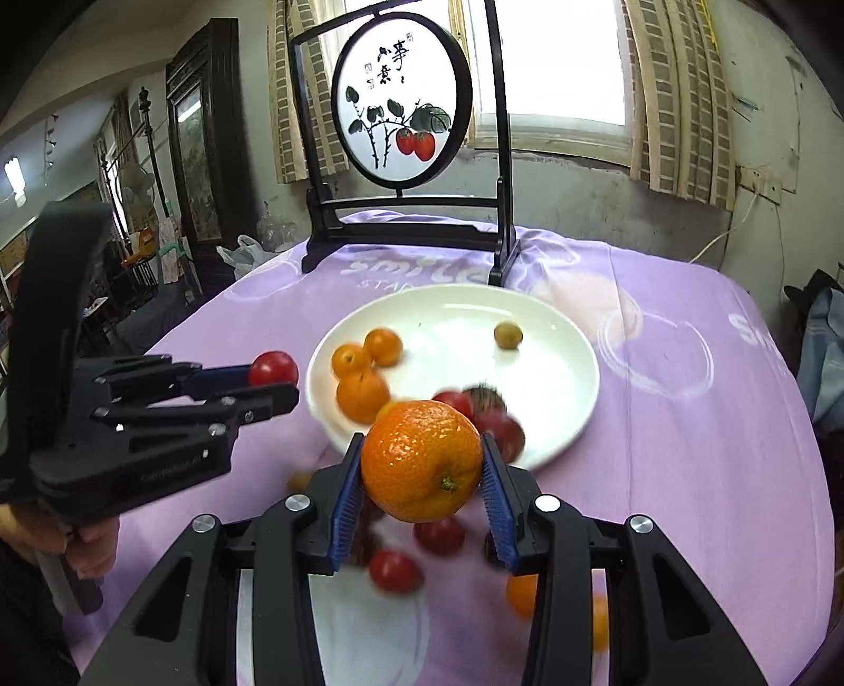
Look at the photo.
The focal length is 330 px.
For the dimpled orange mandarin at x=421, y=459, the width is 1.6 in.
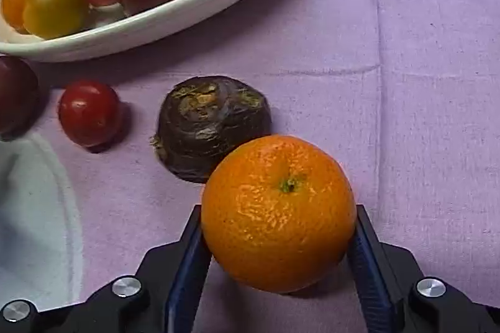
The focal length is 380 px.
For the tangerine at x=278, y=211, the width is 1.7 in.
